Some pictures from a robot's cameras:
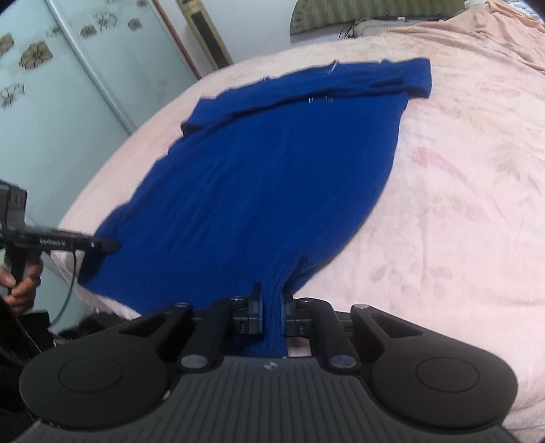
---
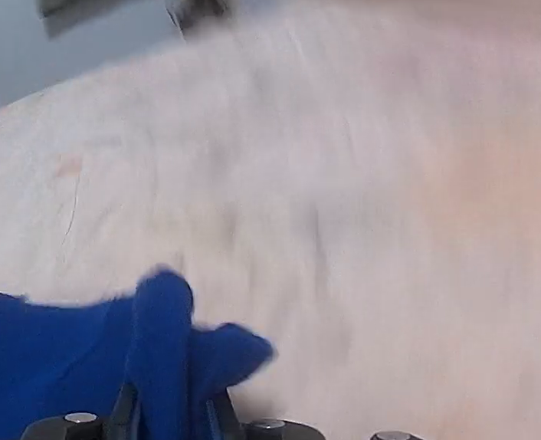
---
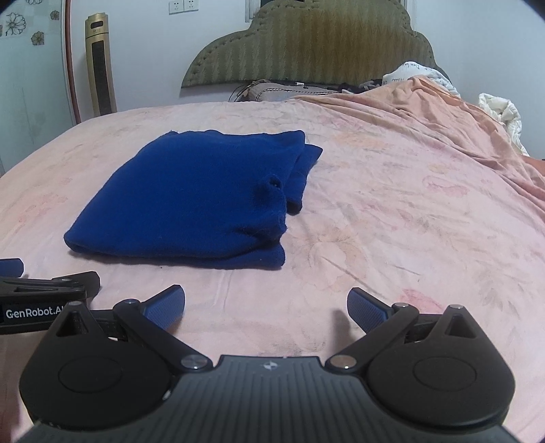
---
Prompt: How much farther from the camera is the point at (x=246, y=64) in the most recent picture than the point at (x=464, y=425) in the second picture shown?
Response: 109.6 centimeters.

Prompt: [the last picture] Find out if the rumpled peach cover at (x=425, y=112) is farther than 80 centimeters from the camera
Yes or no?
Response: No.

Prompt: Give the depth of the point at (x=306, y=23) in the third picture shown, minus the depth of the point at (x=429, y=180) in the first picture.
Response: 94.5 centimeters.

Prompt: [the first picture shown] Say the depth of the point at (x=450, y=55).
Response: Roughly 33.4 centimeters.

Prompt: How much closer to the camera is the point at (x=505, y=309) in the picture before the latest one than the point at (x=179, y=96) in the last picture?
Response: 113.2 centimeters.

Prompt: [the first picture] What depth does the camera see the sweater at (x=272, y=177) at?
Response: Roughly 25.2 centimeters.

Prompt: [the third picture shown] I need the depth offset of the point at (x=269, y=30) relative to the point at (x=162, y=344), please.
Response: Roughly 107.7 centimeters.

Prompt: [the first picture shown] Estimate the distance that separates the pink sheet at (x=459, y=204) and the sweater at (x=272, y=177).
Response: Roughly 17.7 centimeters.

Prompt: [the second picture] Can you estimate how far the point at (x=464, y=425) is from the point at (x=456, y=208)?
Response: Roughly 9.7 centimeters.

